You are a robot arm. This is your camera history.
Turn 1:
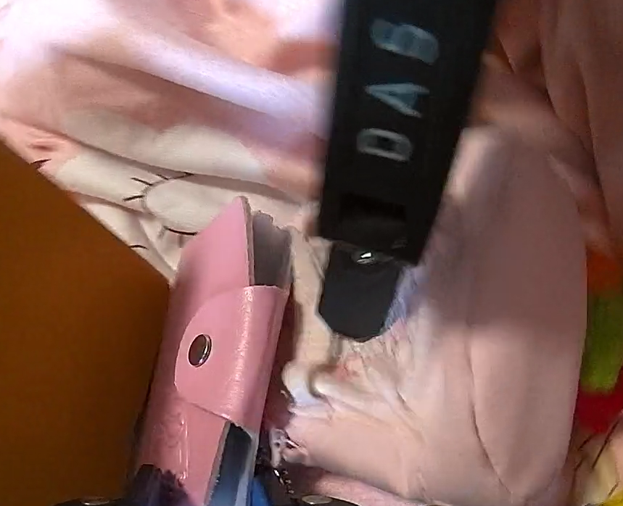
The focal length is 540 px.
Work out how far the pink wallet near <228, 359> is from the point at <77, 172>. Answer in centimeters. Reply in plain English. Just about 13.0 cm.
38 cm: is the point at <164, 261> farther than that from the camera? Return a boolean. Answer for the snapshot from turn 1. false
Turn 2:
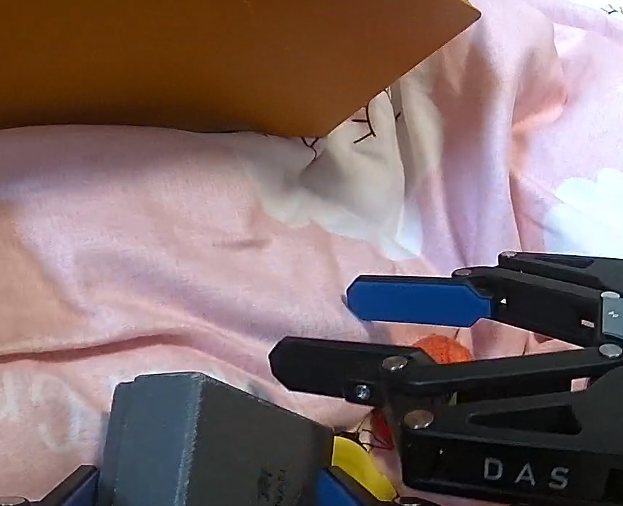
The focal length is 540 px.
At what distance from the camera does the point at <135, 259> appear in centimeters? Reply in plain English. Maybe 17.8 cm.
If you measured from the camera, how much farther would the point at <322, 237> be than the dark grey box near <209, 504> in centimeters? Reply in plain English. It's 13.9 cm farther away.
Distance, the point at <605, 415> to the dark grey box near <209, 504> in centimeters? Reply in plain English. Just about 9.5 cm.
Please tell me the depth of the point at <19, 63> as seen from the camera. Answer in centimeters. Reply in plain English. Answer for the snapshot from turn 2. 14.9 cm, roughly.
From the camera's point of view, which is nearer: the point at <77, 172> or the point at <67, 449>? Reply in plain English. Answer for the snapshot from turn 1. Should be the point at <67, 449>.
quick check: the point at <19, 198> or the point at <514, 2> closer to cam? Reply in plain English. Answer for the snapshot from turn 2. The nearer one is the point at <19, 198>.
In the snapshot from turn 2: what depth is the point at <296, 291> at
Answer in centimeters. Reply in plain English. I'd say 21.5 cm.
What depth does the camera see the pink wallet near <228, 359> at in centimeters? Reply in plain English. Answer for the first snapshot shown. Approximately 15.0 cm.
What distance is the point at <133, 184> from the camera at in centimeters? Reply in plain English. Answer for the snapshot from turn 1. Depth: 22.0 cm.
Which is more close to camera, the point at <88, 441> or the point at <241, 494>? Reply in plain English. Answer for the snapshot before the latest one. Going with the point at <241, 494>.
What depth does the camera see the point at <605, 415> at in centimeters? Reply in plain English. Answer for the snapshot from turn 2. About 10.8 cm.
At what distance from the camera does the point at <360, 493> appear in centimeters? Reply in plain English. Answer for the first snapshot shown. Somewhere near 13.7 cm.
